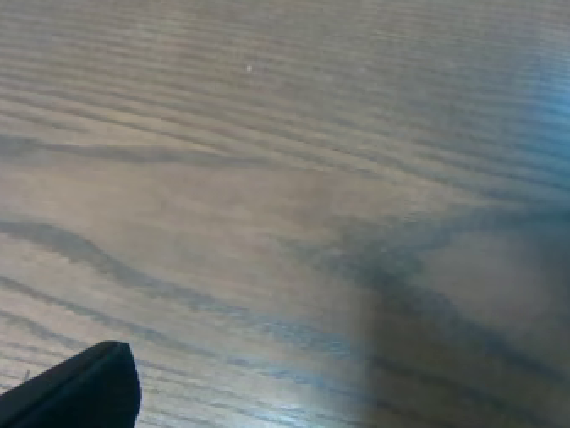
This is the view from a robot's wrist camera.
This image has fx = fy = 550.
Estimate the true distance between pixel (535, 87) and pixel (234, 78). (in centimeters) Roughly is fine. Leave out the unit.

15

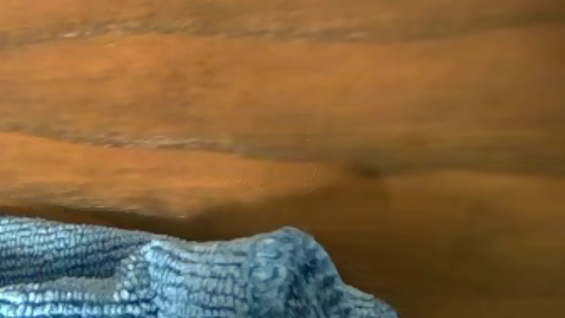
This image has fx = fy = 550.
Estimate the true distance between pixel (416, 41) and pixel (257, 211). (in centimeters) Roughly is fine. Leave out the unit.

4

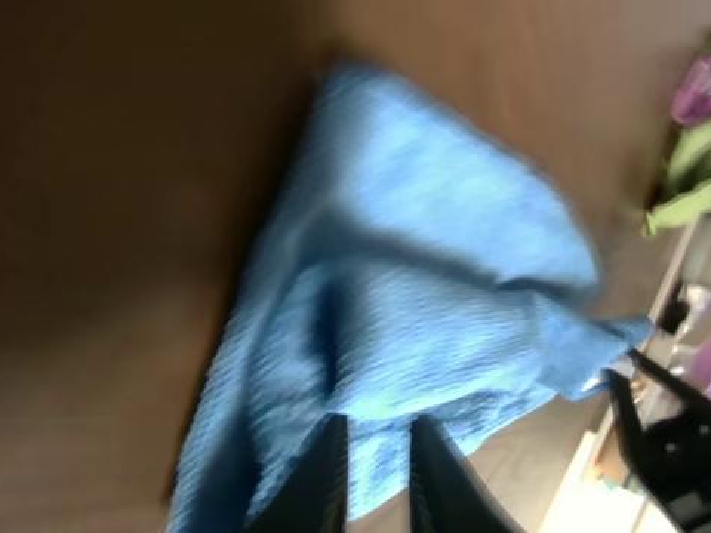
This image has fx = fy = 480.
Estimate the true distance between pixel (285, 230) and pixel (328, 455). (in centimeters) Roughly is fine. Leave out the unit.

6

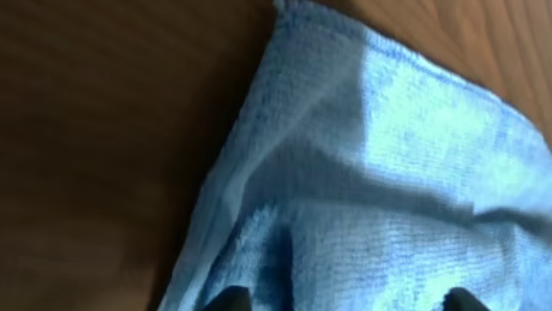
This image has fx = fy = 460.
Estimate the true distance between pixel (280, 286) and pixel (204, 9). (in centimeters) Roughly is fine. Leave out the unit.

7

